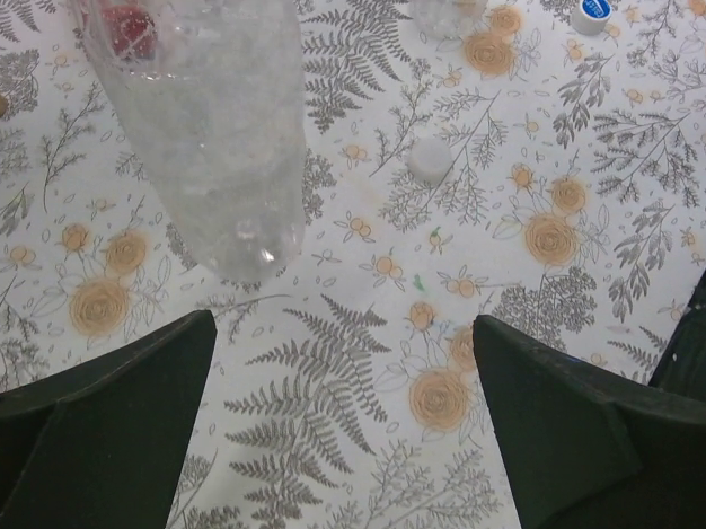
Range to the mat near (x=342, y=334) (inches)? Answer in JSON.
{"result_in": 11.9}
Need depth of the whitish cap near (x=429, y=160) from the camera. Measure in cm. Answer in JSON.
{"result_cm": 33.1}
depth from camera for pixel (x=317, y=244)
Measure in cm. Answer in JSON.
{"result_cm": 31.9}
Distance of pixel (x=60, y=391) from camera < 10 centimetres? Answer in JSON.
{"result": true}
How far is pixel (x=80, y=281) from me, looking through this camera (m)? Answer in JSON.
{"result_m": 0.300}
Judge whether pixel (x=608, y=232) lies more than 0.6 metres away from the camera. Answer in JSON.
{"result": false}
